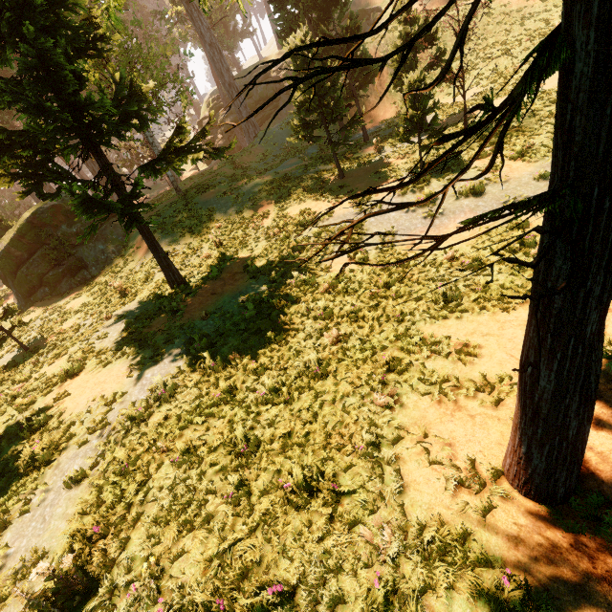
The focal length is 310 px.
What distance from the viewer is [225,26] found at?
4706 cm

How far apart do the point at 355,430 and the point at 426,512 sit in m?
1.65

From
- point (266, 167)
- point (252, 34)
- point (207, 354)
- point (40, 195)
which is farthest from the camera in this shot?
point (252, 34)

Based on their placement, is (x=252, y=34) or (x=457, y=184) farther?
(x=252, y=34)

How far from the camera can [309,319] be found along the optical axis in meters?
9.03

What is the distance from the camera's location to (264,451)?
547 centimetres

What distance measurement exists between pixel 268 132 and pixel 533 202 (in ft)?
106

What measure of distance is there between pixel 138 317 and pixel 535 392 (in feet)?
40.9

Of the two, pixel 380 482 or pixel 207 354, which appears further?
pixel 207 354

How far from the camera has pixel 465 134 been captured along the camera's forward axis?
209 centimetres

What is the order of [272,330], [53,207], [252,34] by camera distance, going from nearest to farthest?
[272,330]
[53,207]
[252,34]

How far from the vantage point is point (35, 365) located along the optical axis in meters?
12.0

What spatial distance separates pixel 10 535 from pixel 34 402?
470 centimetres

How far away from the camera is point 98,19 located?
1023cm

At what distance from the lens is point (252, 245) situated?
48.7 feet

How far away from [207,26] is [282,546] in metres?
37.3

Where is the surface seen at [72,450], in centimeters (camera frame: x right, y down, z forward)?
(-521, 323, 682)

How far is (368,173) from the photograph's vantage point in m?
15.2

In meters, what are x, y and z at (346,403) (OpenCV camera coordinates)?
(0.81, 1.94, 6.12)

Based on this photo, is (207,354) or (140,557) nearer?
(140,557)

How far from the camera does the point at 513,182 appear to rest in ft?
34.2

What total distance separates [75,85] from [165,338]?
7.23m

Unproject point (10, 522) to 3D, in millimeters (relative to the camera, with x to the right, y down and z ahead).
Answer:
(-5520, 4040, 5707)
